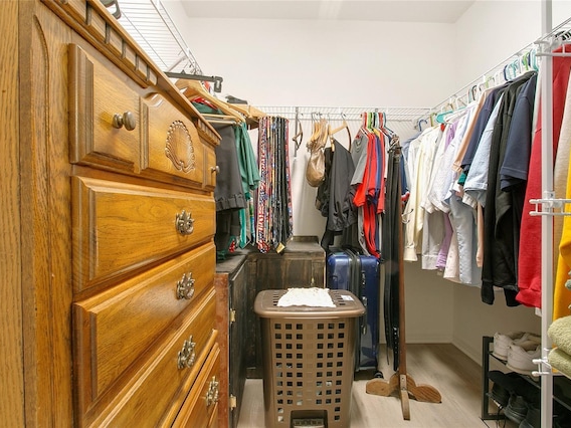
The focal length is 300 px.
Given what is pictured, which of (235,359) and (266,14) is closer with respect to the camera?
(235,359)

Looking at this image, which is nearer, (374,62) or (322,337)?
(322,337)

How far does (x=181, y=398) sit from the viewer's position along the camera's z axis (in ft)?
1.93

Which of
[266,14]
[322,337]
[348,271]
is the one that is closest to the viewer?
[322,337]

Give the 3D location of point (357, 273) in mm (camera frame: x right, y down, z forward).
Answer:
(454, 381, 1922)

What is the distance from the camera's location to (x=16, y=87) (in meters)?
0.25

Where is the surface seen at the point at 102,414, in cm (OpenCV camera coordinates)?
(-21, 23, 34)

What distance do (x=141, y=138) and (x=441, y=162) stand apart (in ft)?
5.32

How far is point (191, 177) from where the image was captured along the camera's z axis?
69 centimetres

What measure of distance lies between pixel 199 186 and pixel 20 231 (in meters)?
0.53

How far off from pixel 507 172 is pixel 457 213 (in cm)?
39

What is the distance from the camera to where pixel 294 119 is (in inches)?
93.4

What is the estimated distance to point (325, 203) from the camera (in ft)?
6.89

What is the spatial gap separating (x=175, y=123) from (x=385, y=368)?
2.11 meters

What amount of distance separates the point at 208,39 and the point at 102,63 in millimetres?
2315

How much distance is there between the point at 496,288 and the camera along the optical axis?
52.6 inches

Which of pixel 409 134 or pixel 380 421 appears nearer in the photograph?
pixel 380 421

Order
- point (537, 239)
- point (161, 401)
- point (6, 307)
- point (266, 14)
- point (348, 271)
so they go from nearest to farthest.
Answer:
1. point (6, 307)
2. point (161, 401)
3. point (537, 239)
4. point (348, 271)
5. point (266, 14)

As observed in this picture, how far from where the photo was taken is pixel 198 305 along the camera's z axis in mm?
729

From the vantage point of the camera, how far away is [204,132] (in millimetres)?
816

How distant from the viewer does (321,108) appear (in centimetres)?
236

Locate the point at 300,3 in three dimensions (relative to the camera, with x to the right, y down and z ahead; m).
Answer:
(0.10, -1.54, 2.20)

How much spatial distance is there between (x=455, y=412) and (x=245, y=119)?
1.93 m
